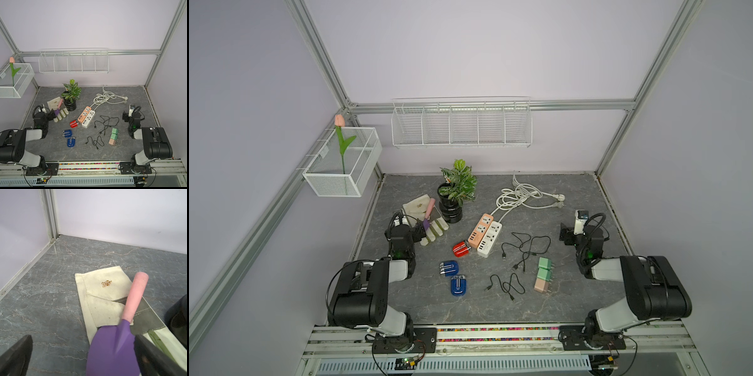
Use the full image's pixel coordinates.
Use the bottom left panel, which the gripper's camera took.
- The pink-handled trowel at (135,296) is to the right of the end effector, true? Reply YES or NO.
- YES
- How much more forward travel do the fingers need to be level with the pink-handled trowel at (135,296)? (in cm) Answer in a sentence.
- The gripper's remaining advance to be level with the pink-handled trowel at (135,296) is 9.9cm.
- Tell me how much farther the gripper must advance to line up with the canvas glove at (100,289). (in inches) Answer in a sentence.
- To be level with the canvas glove at (100,289), the gripper must still advance 5.4in.
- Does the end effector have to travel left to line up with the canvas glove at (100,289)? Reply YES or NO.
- NO
